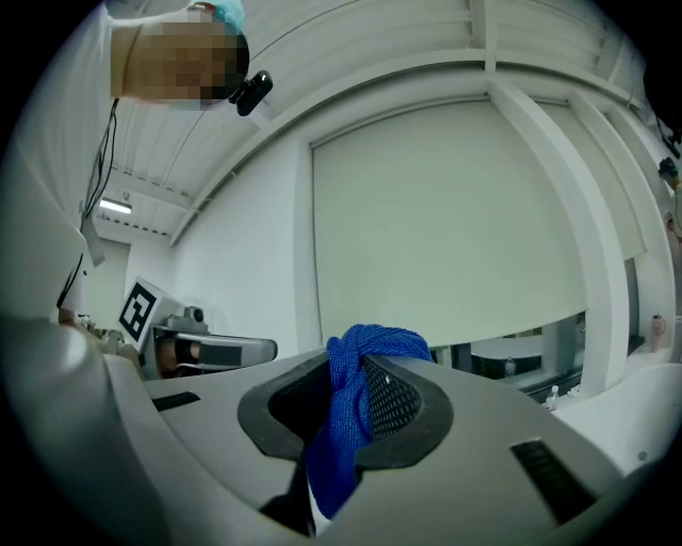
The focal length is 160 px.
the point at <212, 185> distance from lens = 58.9 in
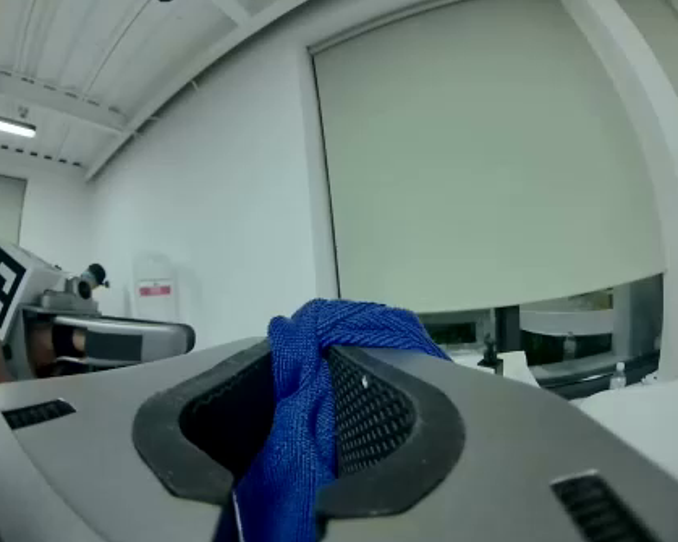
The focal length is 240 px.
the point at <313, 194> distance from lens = 42.1 in
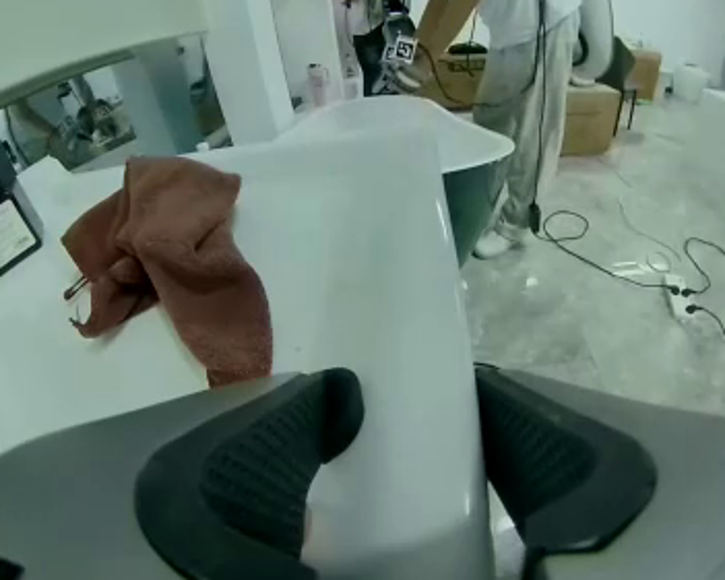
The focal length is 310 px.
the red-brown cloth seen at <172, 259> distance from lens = 5.8 in
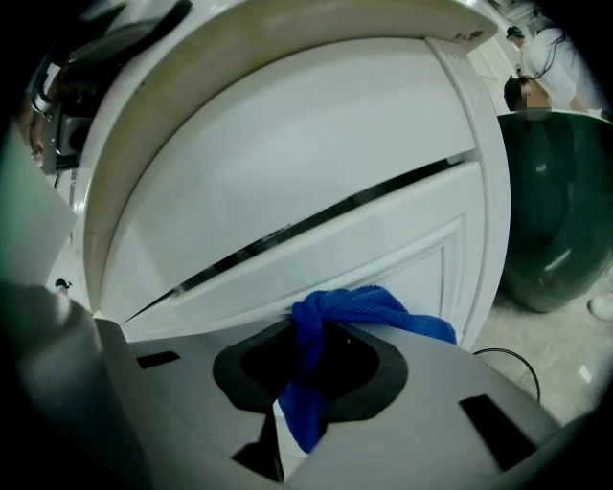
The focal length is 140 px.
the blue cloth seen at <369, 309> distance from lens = 3.8 in
